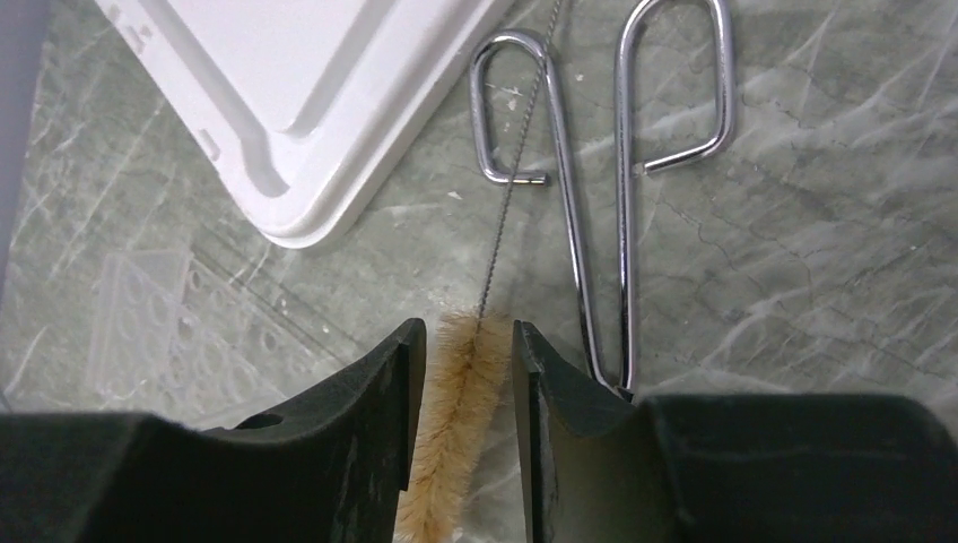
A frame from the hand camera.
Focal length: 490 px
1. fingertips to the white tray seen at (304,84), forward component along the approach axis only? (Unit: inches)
3.3 inches
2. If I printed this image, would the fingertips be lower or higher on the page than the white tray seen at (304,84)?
lower
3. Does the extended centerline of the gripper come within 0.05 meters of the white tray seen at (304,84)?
no
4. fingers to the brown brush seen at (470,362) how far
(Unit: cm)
2.1 centimeters
